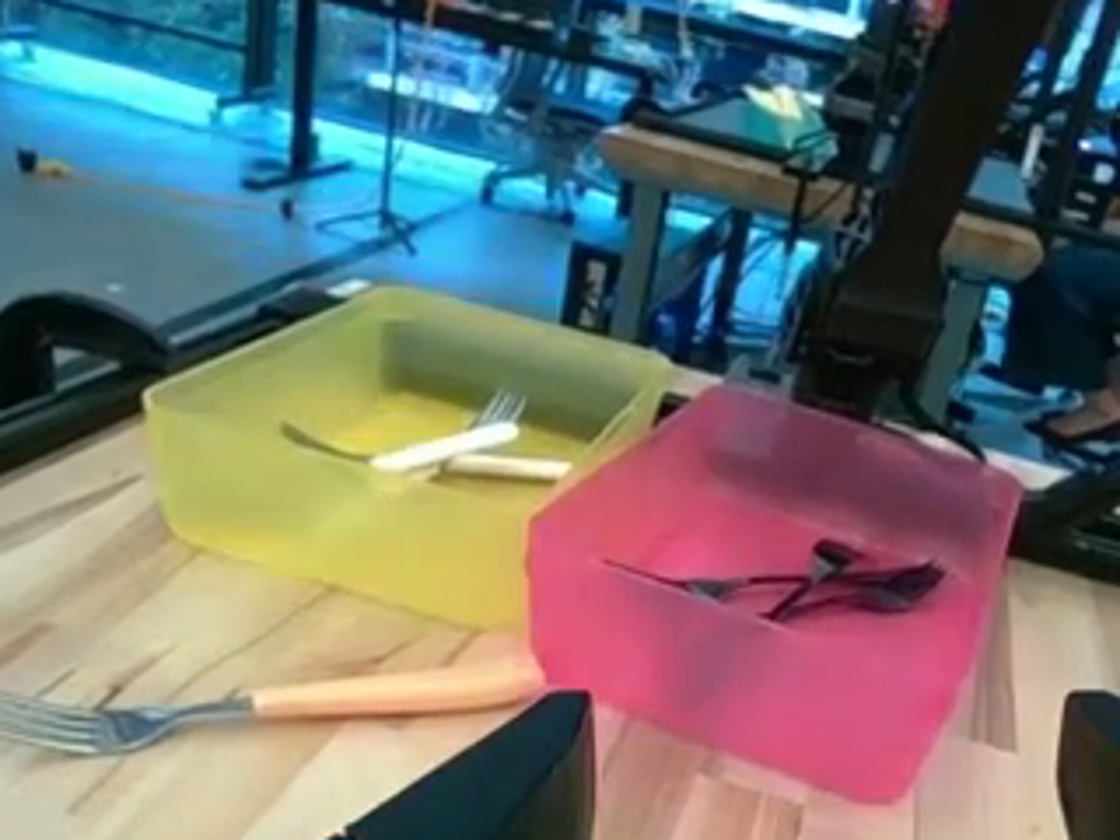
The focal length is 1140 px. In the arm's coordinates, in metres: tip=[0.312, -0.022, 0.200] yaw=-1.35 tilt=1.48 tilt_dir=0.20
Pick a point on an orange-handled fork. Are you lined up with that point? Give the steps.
Orange-handled fork: at (78, 729)
Going straight down, the gripper lands: below the image
Gap right in the image ≈ -0.192 m
Gap up in the image ≈ 0.233 m
Image right, in the arm's axes = (cos(yaw), sin(yaw)) = (cos(-1.35), sin(-1.35)) = (0.219, -0.976)
Image up, in the arm's axes = (-sin(yaw), cos(yaw)) = (0.976, 0.219)
Move = gap right × image right + gap up × image up = -0.192 × (0.219, -0.976) + 0.233 × (0.976, 0.219) = (0.185, 0.238) m
Target = tip + move = (0.312, -0.022) + (0.185, 0.238) = (0.497, 0.216) m
Distance to move = √(0.185² + 0.238²) = 0.301 m
Lined up (within 0.02 m)? 0.301 ≥ 0.02, so no
